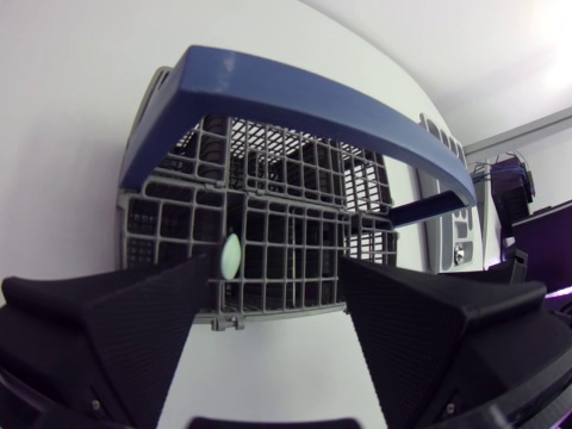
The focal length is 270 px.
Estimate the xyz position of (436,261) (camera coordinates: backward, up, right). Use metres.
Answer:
(-0.487, -0.101, 0.308)

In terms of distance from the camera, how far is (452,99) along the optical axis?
0.858 m

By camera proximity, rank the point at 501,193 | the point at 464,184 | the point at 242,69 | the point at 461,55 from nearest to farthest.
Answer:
the point at 242,69, the point at 464,184, the point at 461,55, the point at 501,193

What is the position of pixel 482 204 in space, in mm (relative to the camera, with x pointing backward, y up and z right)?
(-1069, 29, 960)

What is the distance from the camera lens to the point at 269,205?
6.44 inches

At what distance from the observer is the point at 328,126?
0.072 meters

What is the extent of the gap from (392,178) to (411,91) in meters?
0.383

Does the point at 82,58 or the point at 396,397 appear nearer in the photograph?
the point at 396,397

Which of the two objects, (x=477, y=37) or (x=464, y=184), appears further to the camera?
(x=477, y=37)

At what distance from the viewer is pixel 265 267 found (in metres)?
0.159

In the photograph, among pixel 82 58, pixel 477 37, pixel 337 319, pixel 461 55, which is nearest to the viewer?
pixel 82 58

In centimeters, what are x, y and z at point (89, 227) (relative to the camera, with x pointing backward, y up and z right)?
(-19.4, -1.5, -17.3)

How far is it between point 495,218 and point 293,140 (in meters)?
1.403

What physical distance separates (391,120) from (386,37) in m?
0.712

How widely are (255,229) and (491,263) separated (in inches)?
47.64

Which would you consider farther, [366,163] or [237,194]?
[366,163]

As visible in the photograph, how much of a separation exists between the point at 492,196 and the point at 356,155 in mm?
1341

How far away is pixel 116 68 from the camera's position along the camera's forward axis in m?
0.223

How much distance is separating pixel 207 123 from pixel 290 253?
0.318ft

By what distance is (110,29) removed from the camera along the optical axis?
0.218 metres

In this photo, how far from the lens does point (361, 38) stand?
1.868 feet

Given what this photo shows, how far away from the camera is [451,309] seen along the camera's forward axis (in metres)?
0.045

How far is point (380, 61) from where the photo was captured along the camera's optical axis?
0.593 metres
